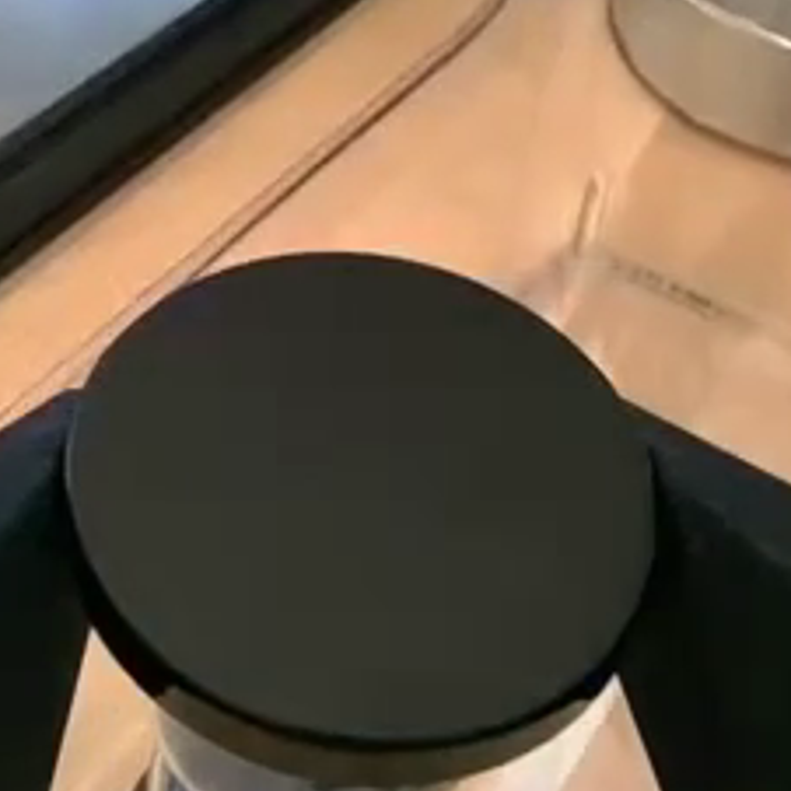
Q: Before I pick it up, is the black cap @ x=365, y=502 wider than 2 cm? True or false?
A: True.
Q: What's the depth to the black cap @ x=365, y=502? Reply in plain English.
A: Relative to the camera, the black cap @ x=365, y=502 sits at a depth of 8.5 cm.
